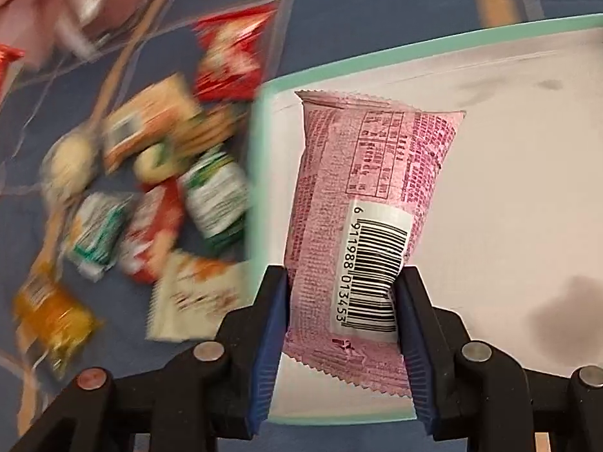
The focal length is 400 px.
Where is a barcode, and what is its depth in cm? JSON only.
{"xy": [374, 245], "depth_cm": 10.4}
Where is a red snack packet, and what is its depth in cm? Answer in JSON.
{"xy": [231, 36], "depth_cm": 31.1}
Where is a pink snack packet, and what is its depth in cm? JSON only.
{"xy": [374, 155], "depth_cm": 11.6}
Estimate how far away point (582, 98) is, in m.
0.24
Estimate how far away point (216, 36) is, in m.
0.32
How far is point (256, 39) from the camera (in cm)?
32.5
